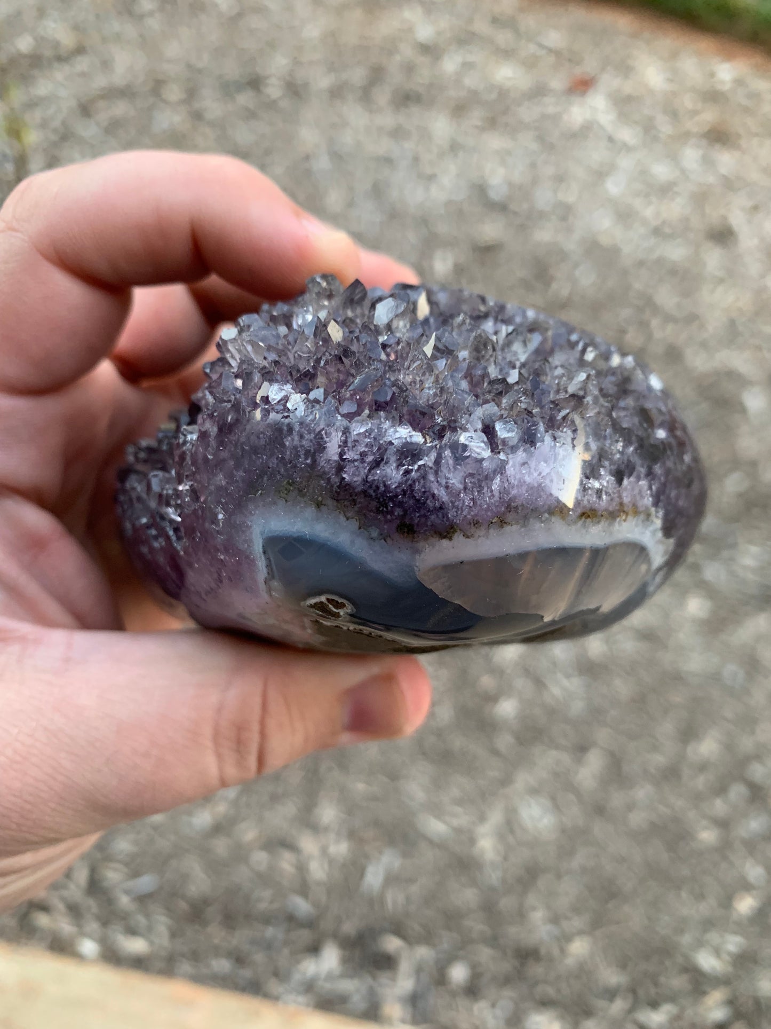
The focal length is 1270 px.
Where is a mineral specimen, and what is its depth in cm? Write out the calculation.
Position in the image: (414, 474)
Edges: (122, 482), (698, 470)
Apparent size = √((698 - 122)² + (482 - 470)²) = 576 px
Actual size ≈ 9.8 cm
Distance = focal length · actual size / apparent size = 1270 · 9.8 / 576 = 21.6 cm
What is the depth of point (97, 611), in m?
0.289
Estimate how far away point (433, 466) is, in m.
0.207
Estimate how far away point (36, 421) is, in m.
0.296
